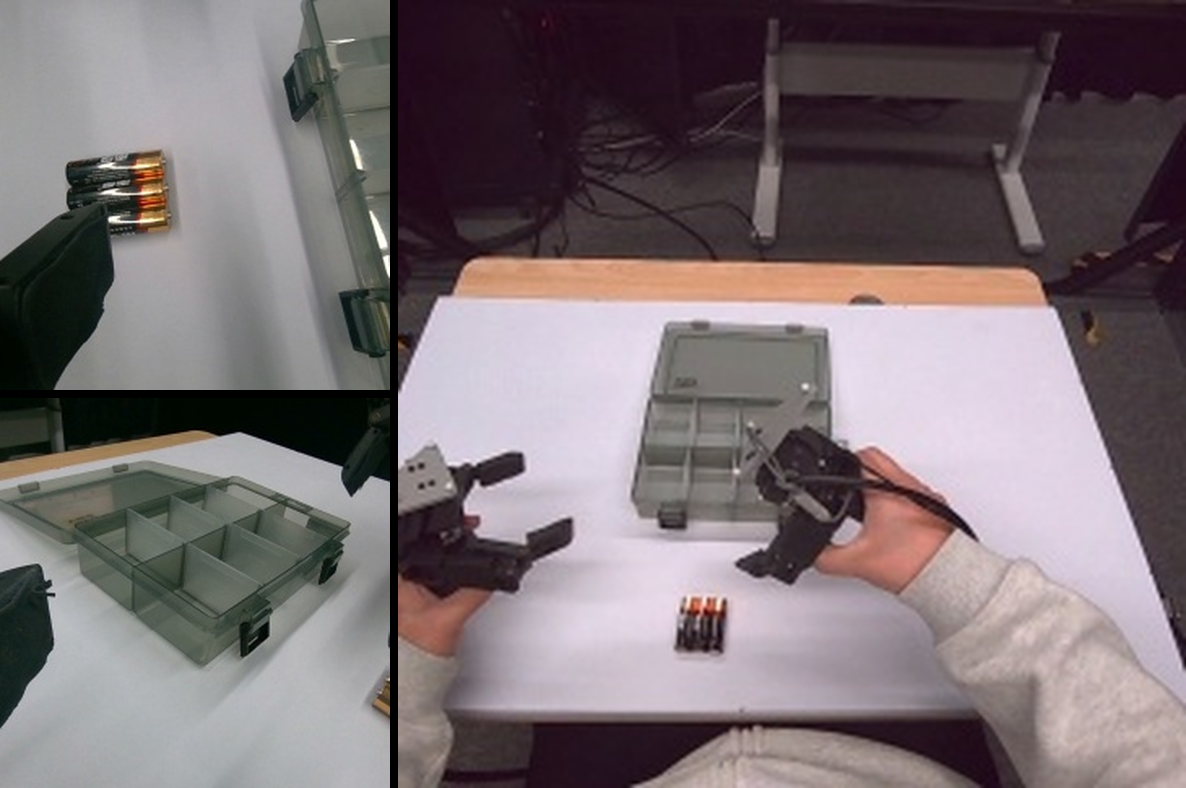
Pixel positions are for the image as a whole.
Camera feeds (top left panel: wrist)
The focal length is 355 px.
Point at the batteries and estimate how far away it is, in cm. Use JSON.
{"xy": [119, 195], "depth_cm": 17.4}
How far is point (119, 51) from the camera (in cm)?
21.0
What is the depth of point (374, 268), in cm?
14.2
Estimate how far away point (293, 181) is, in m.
0.190
